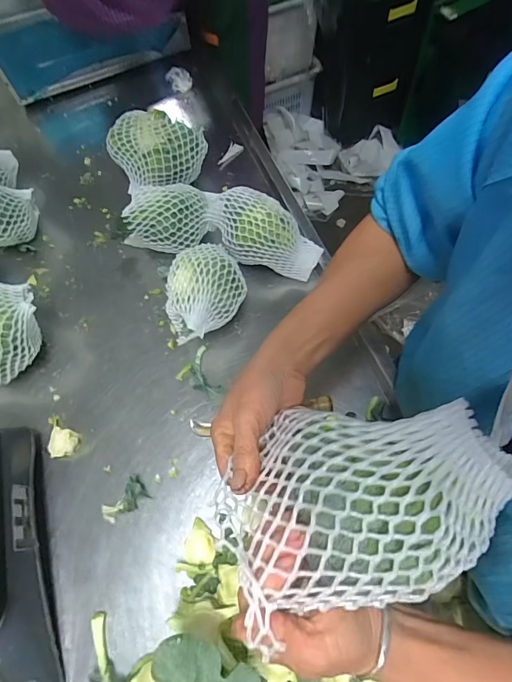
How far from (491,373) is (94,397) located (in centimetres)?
53.8

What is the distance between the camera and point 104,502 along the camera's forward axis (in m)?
0.541

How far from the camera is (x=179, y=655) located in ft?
1.150

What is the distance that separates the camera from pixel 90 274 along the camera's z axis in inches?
27.54

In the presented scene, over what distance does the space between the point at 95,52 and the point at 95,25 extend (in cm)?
9.3

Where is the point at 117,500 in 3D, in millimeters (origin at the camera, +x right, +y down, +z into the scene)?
(-189, 217, 542)

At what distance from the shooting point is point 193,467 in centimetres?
55.5

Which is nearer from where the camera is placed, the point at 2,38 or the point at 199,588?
the point at 199,588

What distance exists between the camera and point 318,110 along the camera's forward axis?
1.817 metres

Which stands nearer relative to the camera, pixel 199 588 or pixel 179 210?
pixel 199 588

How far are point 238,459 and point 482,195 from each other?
24.8 cm

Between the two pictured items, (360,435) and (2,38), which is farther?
(2,38)

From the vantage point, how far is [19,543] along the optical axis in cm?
47.2

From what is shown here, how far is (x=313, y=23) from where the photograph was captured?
1509 mm

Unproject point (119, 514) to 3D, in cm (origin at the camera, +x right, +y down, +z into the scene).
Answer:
(-18.4, 23.3, 53.4)

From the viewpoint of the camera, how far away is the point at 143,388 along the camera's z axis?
23.70 inches

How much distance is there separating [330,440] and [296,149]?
1733 mm

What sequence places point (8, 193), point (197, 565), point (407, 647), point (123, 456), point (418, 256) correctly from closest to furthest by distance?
1. point (407, 647)
2. point (418, 256)
3. point (197, 565)
4. point (123, 456)
5. point (8, 193)

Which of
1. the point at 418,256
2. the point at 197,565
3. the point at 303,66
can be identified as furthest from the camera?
the point at 303,66

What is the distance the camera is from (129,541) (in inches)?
20.49

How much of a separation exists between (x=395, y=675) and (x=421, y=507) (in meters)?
0.132

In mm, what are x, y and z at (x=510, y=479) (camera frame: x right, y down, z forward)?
(142, 77, 221)

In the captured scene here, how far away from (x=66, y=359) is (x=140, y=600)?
1.200 ft
